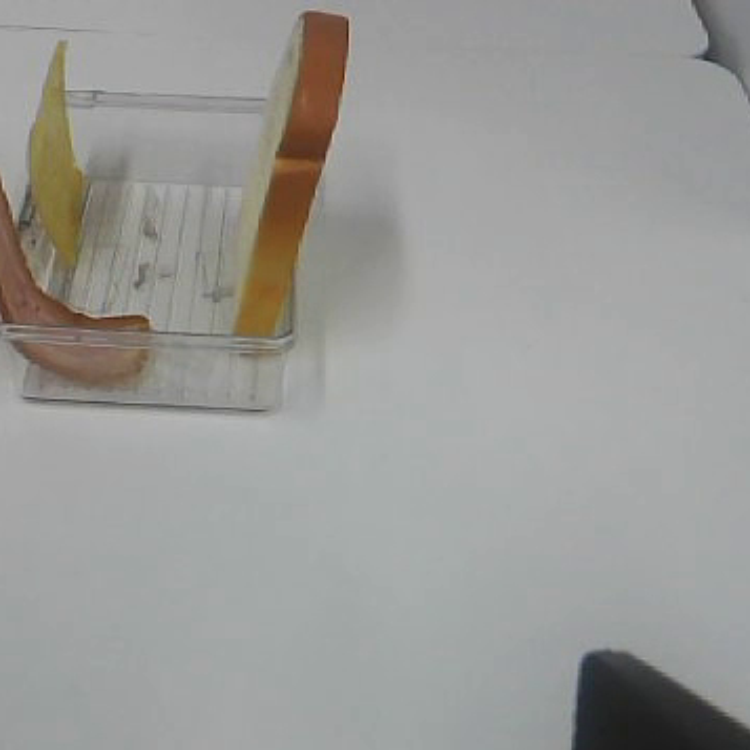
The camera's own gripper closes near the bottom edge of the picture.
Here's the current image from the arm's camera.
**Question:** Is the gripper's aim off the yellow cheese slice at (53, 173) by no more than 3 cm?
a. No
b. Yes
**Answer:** a

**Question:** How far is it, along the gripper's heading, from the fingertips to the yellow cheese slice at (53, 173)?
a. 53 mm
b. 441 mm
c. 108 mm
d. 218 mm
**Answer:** b

